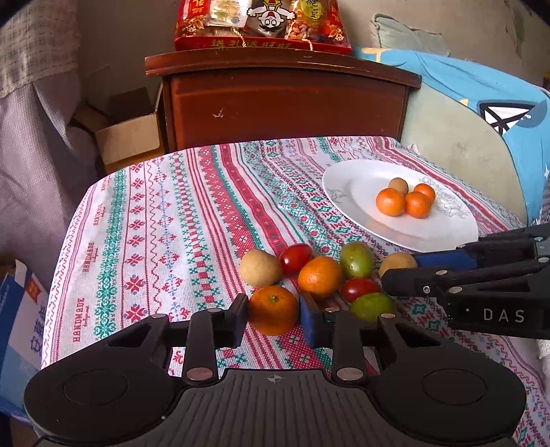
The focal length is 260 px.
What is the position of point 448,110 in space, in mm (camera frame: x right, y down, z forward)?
(322, -238, 356)

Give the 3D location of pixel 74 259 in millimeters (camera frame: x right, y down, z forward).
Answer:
(-192, 21, 189)

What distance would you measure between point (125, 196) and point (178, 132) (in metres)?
0.12

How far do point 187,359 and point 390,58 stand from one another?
64.5 cm

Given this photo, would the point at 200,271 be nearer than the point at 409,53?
Yes

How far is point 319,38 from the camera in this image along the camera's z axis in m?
0.46

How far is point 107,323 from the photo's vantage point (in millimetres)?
147

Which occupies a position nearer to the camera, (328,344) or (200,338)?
(200,338)

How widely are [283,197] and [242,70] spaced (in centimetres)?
19.3

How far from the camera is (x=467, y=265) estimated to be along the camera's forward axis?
0.469ft

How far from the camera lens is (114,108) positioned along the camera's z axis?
1.811 ft

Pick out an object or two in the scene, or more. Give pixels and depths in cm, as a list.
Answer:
- tablecloth [165,241]: 22.1 cm
- small mandarin [273,309]: 13.9 cm

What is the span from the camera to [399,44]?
520 millimetres

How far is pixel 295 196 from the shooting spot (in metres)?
0.28

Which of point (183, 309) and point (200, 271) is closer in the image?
point (183, 309)

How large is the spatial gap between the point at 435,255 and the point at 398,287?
47 mm

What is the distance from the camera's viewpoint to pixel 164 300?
169mm

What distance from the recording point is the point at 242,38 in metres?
0.40
